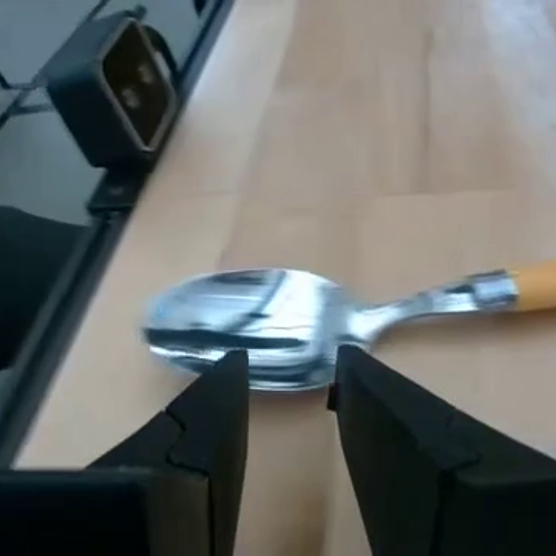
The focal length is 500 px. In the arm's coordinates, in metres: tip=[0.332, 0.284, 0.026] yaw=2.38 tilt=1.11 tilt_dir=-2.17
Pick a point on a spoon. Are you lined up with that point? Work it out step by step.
Spoon: pixel (278, 314)
Spot straight below the gripper: (312, 420)
Error right in the image ≈ -0.003 m
Error up in the image ≈ 0.019 m
Image right, in the arm's axes = (cos(yaw), sin(yaw)) = (cos(2.38), sin(2.38)) = (-0.724, 0.690)
Image up, in the arm's axes = (-sin(yaw), cos(yaw)) = (-0.690, -0.724)
Move = error right × image right + error up × image up = -0.003 × (-0.724, 0.690) + 0.019 × (-0.690, -0.724) = (-0.011, -0.016) m
New position = tip + move = (0.332, 0.284) + (-0.011, -0.016) = (0.321, 0.268) m
Length of the move = √((-0.011)² + (-0.016)²) = 0.019 m
Lined up (within 0.02 m)? 0.019 < 0.02, so yes
